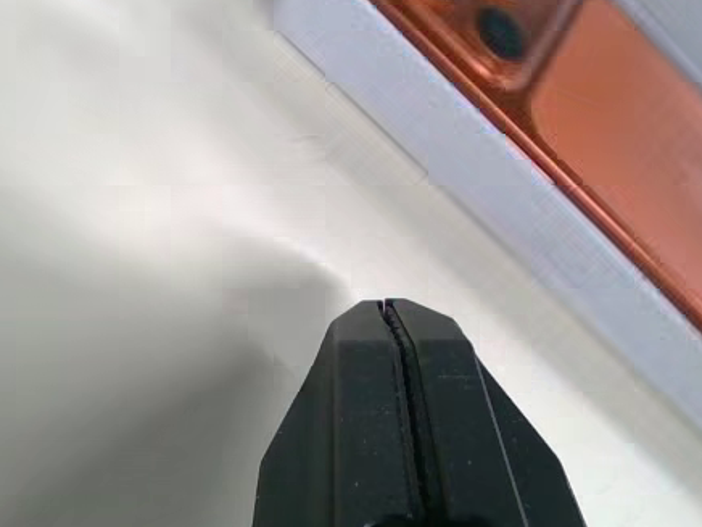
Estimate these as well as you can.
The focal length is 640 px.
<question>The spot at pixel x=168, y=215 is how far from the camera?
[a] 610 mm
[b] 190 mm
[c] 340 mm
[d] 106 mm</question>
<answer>[d]</answer>
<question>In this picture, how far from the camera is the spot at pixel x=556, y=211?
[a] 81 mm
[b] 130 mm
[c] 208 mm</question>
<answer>[b]</answer>
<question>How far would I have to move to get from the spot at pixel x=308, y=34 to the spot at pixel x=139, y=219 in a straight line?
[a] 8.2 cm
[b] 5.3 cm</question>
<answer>[b]</answer>
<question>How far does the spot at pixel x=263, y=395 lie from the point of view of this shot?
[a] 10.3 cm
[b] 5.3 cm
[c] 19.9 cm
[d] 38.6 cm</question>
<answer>[a]</answer>
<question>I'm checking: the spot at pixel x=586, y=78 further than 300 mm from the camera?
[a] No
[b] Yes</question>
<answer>[a]</answer>
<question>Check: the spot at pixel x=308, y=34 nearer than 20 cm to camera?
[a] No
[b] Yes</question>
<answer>[b]</answer>
